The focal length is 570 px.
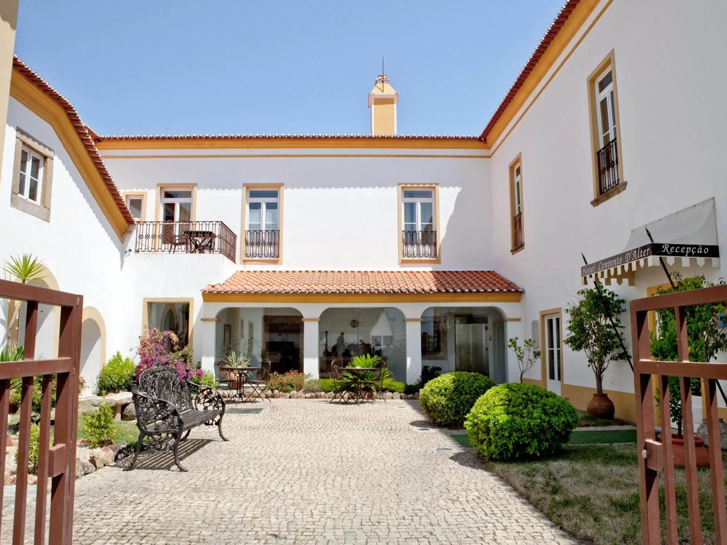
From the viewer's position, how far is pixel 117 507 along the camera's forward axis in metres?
5.44

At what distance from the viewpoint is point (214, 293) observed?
15.7 meters

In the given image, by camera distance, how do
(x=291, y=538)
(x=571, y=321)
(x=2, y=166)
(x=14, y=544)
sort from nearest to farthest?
(x=14, y=544)
(x=291, y=538)
(x=2, y=166)
(x=571, y=321)

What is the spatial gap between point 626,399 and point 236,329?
11.7 metres

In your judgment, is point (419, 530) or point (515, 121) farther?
point (515, 121)

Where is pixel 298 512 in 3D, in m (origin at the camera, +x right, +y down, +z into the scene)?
(-0.61, 2.28, 5.39)

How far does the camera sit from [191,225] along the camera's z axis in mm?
17684

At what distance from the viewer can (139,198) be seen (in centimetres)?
1841

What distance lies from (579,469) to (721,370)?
15.5 ft

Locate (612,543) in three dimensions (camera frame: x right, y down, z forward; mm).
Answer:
(1877, 2044, 4294)

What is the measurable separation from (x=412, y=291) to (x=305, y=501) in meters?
10.7

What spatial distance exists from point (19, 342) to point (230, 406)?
182 inches

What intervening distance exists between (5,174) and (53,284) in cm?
262

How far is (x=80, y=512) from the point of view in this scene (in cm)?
523

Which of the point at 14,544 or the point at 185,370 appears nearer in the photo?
the point at 14,544

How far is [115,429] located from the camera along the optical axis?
883 centimetres

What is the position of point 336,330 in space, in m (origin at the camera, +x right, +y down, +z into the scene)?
(-0.92, 1.97, 19.34)

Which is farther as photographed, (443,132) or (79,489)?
(443,132)

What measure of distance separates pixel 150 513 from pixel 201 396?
31.7ft

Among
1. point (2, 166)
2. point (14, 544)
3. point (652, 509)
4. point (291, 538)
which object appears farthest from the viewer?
point (2, 166)

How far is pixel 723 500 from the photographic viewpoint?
2057 mm

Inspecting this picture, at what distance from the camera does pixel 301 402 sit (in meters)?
14.0

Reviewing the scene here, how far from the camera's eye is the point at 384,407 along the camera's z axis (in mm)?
13285
